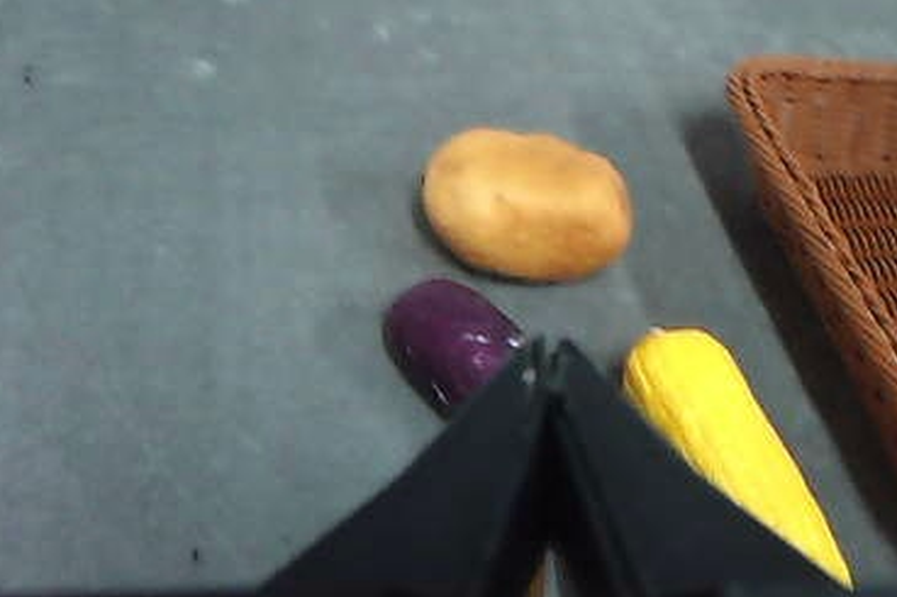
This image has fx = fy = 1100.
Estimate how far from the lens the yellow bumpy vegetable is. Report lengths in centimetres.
Maybe 40 cm.

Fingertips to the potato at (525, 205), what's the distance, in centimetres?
31 cm in a straight line.

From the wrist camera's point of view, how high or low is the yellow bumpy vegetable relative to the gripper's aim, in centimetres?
Move 15 cm down.

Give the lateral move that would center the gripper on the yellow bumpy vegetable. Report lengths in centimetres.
Roughly 5 cm right for the yellow bumpy vegetable.

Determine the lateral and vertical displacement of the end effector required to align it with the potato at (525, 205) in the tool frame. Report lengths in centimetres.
You'd move 1 cm left and 10 cm down.

